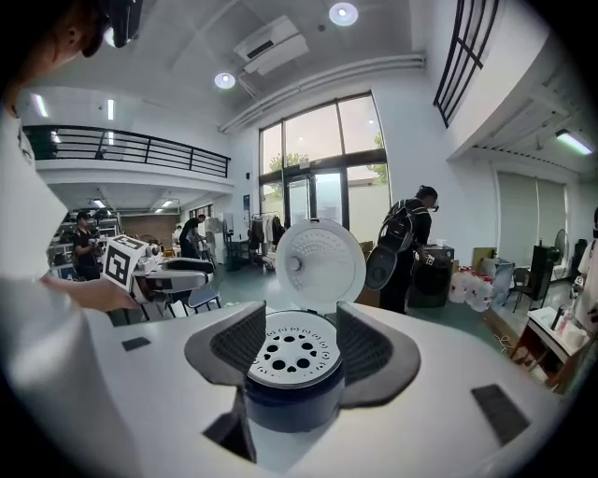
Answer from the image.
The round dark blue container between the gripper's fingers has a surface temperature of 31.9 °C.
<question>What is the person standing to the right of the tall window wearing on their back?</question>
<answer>A backpack</answer>
<question>Of the two, the spot at pixel (378, 184) and the point at (291, 350), which one is farther back?</question>
<answer>The spot at pixel (378, 184)</answer>
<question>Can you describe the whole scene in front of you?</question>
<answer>A dark two-fingered gripper is around a round dark blue container with a white top full of holes, and its round white lid stands open behind it. Beyond is a bright, high-ceilinged workspace with tall windows and a railed upper level. Several people are standing around the room among tables, chairs and equipment.</answer>
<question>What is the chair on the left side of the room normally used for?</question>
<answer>Sitting on</answer>
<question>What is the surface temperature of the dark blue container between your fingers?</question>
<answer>31.9 °C</answer>
